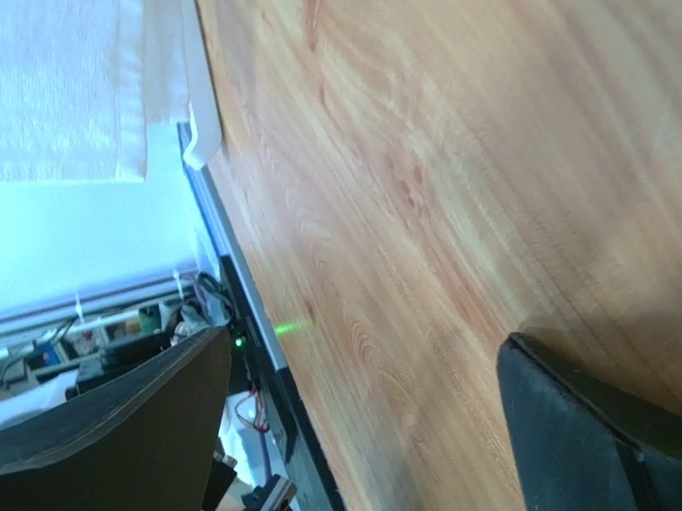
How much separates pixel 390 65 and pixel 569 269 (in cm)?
8.8

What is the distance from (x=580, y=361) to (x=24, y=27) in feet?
1.147

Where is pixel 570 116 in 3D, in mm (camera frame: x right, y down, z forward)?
(45, -27, 112)

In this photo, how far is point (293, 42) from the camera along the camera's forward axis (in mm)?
254

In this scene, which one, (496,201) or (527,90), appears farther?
(496,201)

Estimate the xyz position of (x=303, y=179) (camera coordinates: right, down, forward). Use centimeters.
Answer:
(-1.8, -3.8, 29.2)

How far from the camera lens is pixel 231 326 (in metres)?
0.563

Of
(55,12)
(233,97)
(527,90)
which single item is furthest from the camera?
(233,97)

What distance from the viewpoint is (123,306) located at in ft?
2.703

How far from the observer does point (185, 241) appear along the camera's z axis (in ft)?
2.700

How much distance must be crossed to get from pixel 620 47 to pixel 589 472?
70mm

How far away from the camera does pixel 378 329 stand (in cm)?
24.5

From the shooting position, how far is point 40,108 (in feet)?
1.143

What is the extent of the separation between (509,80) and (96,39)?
0.299 metres

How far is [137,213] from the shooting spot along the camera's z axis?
0.771 metres

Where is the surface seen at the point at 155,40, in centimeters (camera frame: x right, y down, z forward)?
(-11.1, -13.0, 36.0)

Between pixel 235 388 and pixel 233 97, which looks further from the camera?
pixel 235 388

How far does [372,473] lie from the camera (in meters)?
0.305

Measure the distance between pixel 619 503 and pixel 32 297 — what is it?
33.21 inches

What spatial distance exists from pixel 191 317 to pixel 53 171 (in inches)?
17.47

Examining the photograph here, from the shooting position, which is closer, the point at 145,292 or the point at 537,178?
the point at 537,178

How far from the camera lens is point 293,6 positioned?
243 millimetres

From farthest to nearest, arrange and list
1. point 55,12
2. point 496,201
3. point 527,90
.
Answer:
point 55,12
point 496,201
point 527,90
